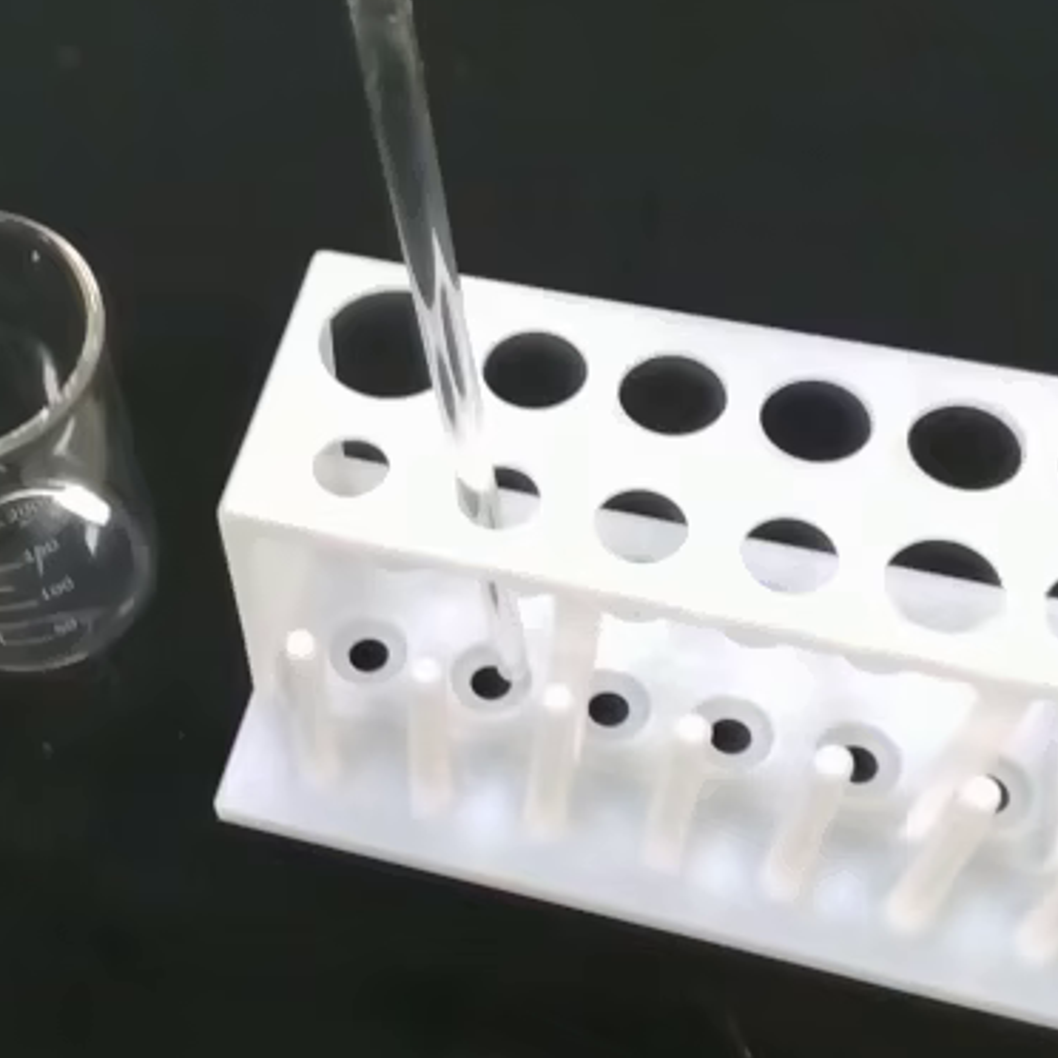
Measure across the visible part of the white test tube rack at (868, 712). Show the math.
Actual size ≈ 13.1 cm
Edge pixels: (696, 934), (804, 338)
Size in the image = √((804 − 696)² + (934 − 338)²) = 606 px
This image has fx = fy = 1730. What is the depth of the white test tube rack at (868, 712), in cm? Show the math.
Depth = focal length × actual size ÷ size in the image = 1730 × 13.1 ÷ 606 = 37.4 cm
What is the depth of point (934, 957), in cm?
37.4
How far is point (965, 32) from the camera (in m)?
0.52
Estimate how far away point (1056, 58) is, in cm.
50.9
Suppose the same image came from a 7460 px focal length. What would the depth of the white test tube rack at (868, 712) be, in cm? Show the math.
Depth = focal length × actual size ÷ size in the image = 7460 × 13.1 ÷ 606 = 161.3 cm
